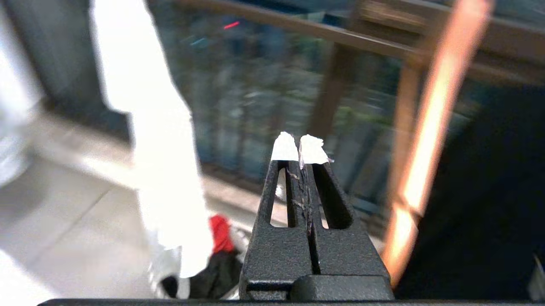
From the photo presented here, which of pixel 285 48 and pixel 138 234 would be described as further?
pixel 138 234

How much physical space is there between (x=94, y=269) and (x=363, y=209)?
1.238 metres

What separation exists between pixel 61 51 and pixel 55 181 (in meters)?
0.741

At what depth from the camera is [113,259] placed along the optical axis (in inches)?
50.18

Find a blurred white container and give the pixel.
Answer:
(164, 265)

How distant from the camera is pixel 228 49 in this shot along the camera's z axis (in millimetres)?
931

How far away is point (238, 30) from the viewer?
34.43 inches

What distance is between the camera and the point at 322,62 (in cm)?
84.2

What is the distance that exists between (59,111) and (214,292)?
4.403 ft

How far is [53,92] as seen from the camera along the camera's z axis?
4.655 ft

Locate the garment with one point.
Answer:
(157, 170)

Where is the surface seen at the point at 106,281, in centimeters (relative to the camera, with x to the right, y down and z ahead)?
(-75.1, 57.2, 121.1)

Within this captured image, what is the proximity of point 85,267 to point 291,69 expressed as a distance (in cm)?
126.6

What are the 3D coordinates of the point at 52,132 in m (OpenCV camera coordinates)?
(-1.202, -0.115, 1.466)

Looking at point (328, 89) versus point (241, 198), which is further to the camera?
point (241, 198)

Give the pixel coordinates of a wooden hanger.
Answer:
[429, 127]

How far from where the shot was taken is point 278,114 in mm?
1026

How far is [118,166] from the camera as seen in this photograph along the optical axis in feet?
4.647

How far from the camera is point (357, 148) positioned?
100.6 cm

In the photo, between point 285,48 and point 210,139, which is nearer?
point 285,48
